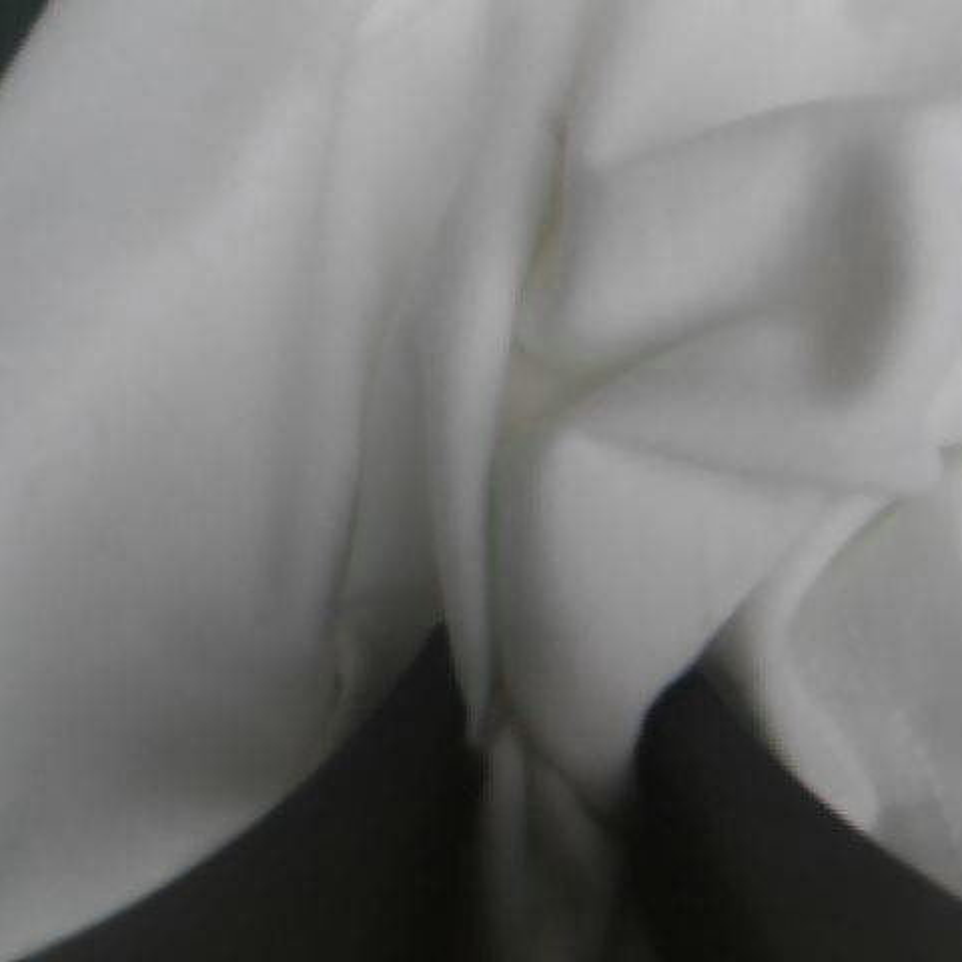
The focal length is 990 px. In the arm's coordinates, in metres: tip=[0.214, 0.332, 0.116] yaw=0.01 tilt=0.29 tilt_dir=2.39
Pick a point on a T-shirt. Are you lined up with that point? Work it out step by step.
T-shirt: pixel (201, 401)
Where the gripper would land: (551, 694)
Error right in the image ≈ -0.042 m
Error up in the image ≈ 0.035 m
Image right, in the arm's axes = (cos(yaw), sin(yaw)) = (cos(0.01), sin(0.01)) = (1.000, 0.010)
Image up, in the arm's axes = (-sin(yaw), cos(yaw)) = (-0.010, 1.000)
Move = error right × image right + error up × image up = -0.042 × (1.000, 0.010) + 0.035 × (-0.010, 1.000) = (-0.042, 0.035) m
Goal = tip + move = (0.214, 0.332) + (-0.042, 0.035) = (0.172, 0.367) m
Distance to move = √((-0.042)² + 0.035²) = 0.055 m
Lined up (within 0.02 m)? 0.055 ≥ 0.02, so no
